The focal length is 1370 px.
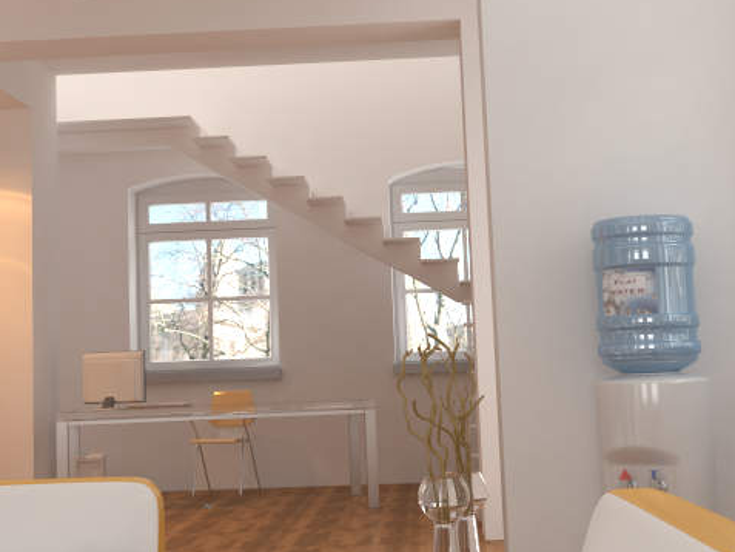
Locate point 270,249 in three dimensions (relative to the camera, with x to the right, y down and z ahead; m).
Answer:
(-0.87, -0.24, 12.23)

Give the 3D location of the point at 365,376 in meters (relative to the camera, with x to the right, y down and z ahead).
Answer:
(-0.01, 0.86, 11.79)

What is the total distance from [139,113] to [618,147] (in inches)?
288

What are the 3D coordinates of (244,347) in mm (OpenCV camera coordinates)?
(-1255, 723, 13964)

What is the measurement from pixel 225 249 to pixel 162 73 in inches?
99.8

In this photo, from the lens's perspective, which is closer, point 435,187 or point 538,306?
point 538,306

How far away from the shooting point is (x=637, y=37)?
5.44 metres

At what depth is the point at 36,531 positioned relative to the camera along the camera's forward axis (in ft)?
14.0

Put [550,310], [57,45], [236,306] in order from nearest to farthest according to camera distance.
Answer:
1. [550,310]
2. [57,45]
3. [236,306]

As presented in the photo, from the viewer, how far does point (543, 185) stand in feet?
17.8

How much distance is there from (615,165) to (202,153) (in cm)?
637

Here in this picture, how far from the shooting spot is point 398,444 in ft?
38.5

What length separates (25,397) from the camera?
393 inches

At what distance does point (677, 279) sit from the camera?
16.3 feet

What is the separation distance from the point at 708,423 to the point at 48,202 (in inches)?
266

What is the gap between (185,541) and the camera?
819 cm

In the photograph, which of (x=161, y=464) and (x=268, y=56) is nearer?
(x=268, y=56)

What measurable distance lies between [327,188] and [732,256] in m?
6.82

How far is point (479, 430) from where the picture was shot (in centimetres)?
788

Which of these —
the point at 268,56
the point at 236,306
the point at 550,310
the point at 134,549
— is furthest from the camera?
the point at 236,306

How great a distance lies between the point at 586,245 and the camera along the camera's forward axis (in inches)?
213

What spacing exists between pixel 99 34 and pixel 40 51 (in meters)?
0.53

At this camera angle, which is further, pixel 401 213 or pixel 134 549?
pixel 401 213
